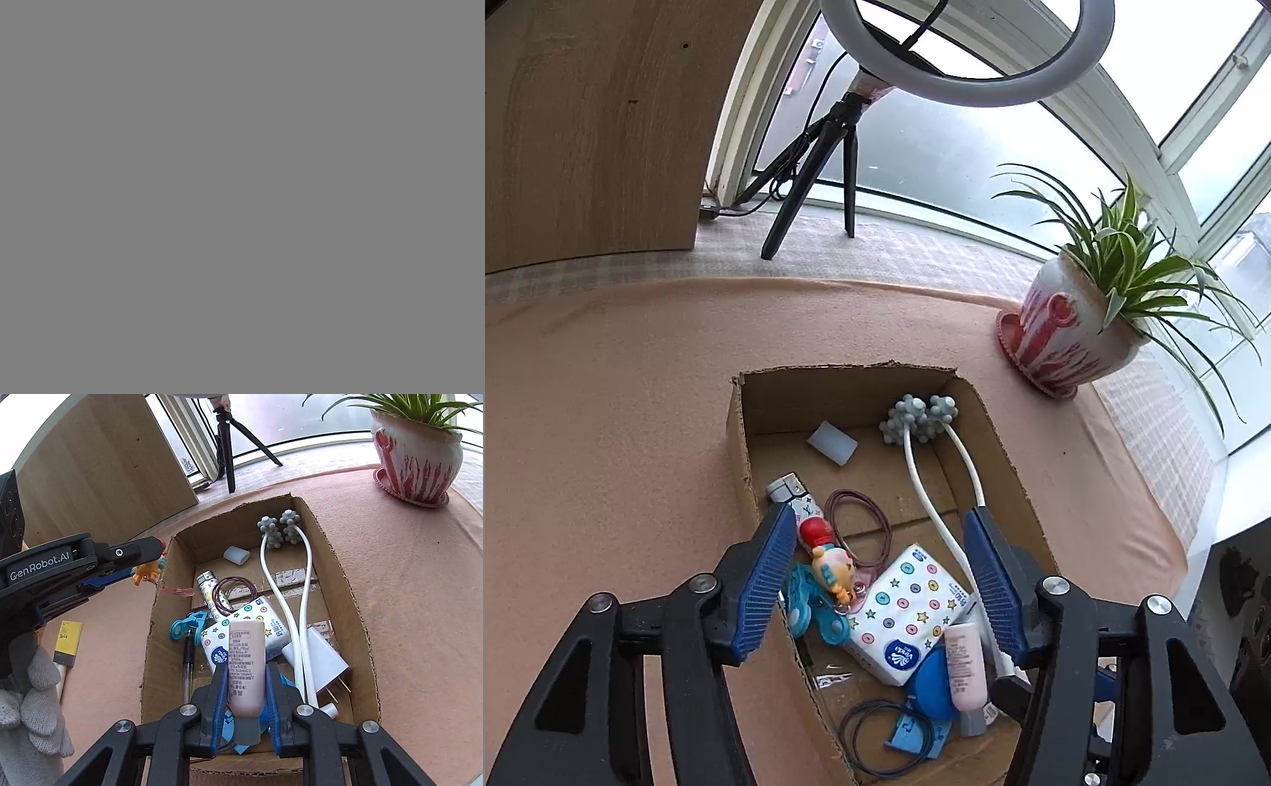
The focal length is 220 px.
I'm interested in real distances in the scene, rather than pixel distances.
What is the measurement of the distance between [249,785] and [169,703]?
103 millimetres

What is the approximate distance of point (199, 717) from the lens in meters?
0.07

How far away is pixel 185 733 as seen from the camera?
6.3cm

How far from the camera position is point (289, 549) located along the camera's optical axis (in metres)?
0.26

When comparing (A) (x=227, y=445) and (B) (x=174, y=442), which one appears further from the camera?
(B) (x=174, y=442)

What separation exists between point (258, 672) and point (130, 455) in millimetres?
481

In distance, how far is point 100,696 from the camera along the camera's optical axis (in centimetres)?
23.8

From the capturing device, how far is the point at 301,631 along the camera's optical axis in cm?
15.7

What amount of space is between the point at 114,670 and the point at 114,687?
27mm

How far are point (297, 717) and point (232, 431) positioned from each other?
571 mm

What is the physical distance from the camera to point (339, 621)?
6.66 inches

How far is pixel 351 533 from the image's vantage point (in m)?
0.25

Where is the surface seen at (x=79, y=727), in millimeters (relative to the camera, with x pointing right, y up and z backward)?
(-264, -208, -218)

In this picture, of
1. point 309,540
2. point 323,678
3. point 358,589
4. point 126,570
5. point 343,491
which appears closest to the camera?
point 323,678

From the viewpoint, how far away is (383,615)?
0.580 ft

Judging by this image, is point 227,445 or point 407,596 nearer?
point 407,596

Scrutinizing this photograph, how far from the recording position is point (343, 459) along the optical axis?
38.9 cm

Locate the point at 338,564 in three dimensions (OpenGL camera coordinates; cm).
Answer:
(7.4, 2.1, -15.4)

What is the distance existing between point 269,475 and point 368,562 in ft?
1.05

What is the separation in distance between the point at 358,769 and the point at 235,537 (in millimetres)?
265

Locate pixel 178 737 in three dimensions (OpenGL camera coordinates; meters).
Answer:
(-0.021, -0.048, -0.057)

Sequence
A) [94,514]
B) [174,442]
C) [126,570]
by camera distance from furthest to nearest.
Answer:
1. [174,442]
2. [94,514]
3. [126,570]

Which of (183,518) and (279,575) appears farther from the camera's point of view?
(183,518)
